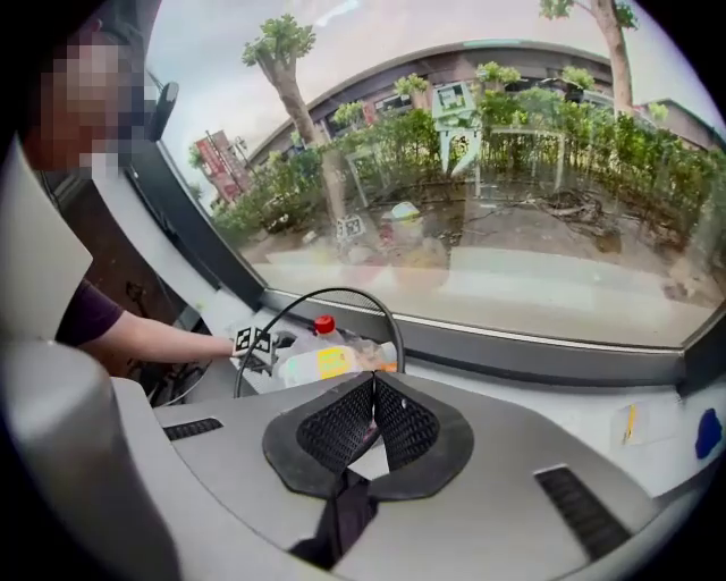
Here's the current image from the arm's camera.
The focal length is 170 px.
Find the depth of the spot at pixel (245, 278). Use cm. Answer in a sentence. The camera is separated from the spot at pixel (245, 278) by 64.0 cm.
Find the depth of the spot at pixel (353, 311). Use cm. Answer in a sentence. The camera is separated from the spot at pixel (353, 311) by 50.3 cm.
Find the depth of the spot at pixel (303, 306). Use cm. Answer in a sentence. The camera is separated from the spot at pixel (303, 306) by 57.7 cm.
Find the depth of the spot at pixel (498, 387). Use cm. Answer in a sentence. The camera is separated from the spot at pixel (498, 387) by 25.6 cm.
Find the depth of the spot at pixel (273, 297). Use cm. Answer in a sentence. The camera is separated from the spot at pixel (273, 297) by 67.8 cm.
